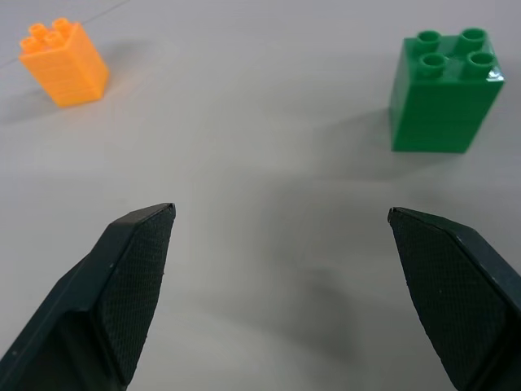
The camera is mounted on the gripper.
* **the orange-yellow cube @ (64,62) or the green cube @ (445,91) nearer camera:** The green cube
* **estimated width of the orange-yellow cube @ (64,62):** 4.2 centimeters
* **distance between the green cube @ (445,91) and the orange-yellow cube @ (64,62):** 20.7 centimeters
